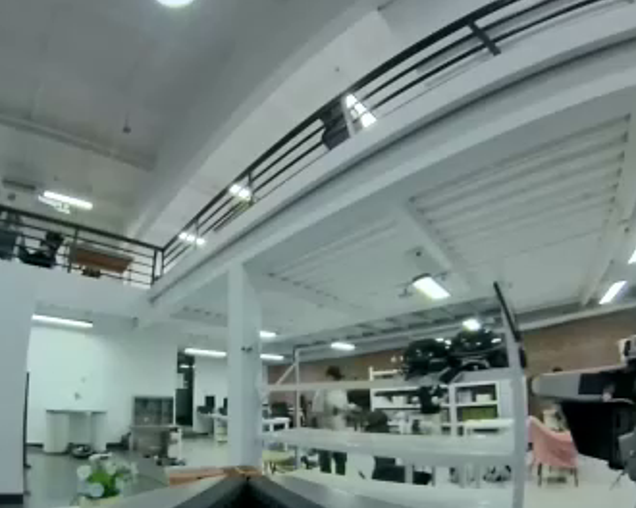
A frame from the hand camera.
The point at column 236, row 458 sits 2.02 metres from the camera.
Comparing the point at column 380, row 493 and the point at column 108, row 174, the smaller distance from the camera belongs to the point at column 380, row 493.
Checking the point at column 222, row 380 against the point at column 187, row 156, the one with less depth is the point at column 187, row 156.
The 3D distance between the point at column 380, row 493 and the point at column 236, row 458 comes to 1.25 metres.
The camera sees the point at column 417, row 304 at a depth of 1.81 metres.
